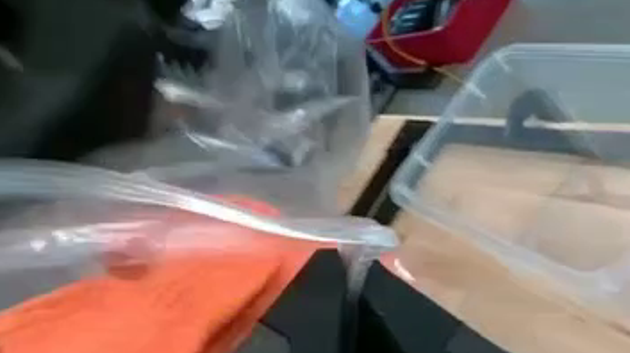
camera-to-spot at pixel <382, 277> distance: 9.4 cm.
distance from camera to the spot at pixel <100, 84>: 12.7 cm.
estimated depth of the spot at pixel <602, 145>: 59.0 cm.
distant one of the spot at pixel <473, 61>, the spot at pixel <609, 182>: The spot at pixel <473, 61>.
